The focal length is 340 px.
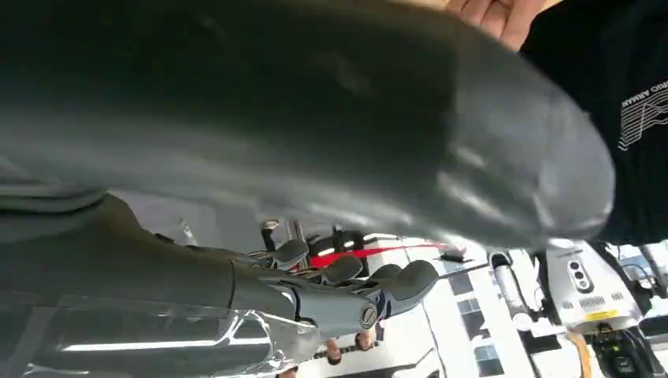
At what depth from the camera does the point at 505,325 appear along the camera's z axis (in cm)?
488.9

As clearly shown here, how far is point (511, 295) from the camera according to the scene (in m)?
1.604

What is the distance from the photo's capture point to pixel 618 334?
1408 millimetres

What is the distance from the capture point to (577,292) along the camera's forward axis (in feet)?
4.629

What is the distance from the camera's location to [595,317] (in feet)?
4.512

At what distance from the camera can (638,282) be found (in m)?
1.358

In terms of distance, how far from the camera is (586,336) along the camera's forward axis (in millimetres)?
1428

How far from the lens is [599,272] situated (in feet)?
4.546

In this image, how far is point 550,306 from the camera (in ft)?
4.920
